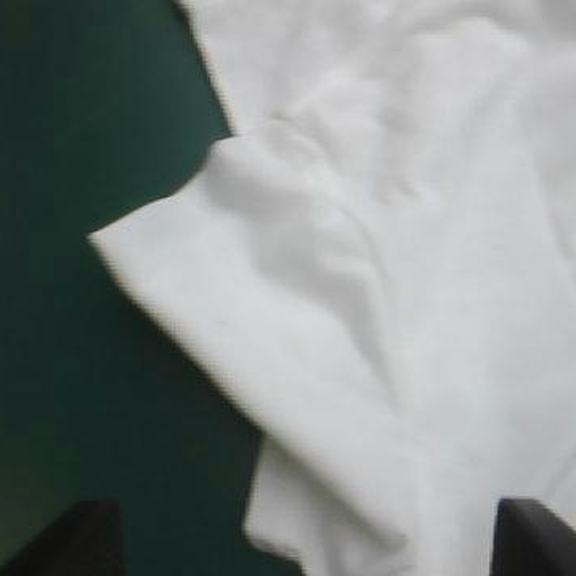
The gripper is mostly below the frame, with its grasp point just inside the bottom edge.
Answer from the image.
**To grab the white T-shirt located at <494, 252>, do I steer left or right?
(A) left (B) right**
(B) right

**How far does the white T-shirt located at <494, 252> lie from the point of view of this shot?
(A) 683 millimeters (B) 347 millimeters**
(B) 347 millimeters

